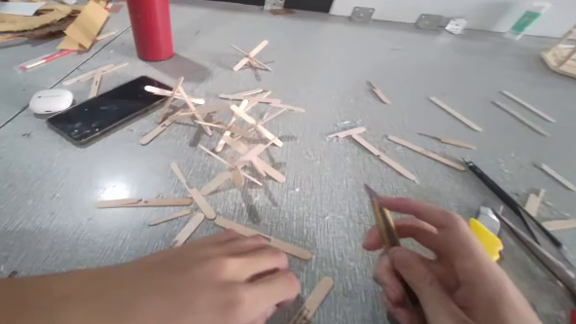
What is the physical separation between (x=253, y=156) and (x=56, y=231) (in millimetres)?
208

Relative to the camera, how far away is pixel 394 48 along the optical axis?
65.9 centimetres

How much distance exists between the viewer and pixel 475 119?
1.703ft

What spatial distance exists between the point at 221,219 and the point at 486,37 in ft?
2.71

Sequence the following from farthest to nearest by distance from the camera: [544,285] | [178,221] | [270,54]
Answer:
1. [270,54]
2. [544,285]
3. [178,221]

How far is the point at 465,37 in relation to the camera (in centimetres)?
75.3

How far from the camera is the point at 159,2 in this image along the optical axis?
0.38 meters

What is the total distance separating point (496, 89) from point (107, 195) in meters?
0.64

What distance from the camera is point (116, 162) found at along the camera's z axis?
344 millimetres

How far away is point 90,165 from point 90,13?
1.450 ft

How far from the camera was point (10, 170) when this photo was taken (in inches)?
12.15

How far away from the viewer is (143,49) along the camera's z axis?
0.45 metres

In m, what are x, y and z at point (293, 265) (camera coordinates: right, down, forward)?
(0.001, 0.112, 0.320)

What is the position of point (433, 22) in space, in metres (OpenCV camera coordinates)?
(0.351, -0.440, 0.747)

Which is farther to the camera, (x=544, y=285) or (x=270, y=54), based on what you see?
(x=270, y=54)

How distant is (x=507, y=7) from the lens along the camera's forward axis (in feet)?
2.50

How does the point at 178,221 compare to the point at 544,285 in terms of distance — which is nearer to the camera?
the point at 178,221

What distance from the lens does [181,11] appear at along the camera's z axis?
63.2 centimetres

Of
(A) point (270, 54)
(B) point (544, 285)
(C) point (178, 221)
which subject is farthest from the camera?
(A) point (270, 54)

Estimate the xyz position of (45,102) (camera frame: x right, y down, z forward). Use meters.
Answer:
(-0.317, -0.095, 0.355)

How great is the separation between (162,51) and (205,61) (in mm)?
77

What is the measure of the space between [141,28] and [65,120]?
0.22 meters
